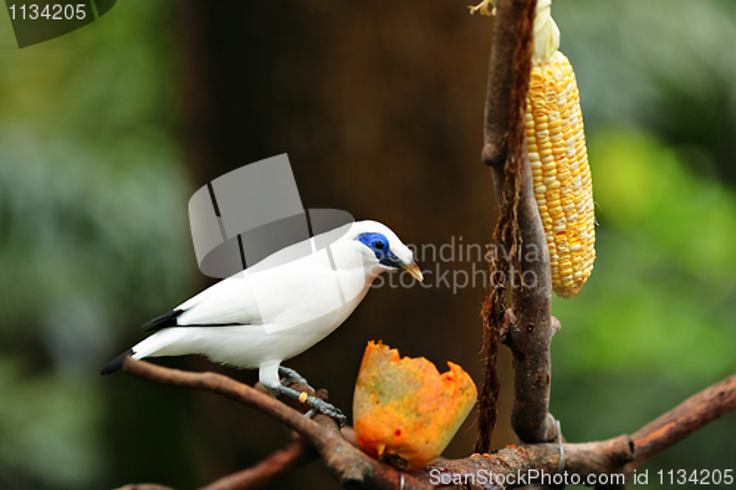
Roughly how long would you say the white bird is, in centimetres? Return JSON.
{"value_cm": 23.0}

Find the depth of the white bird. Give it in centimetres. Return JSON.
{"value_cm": 59.3}

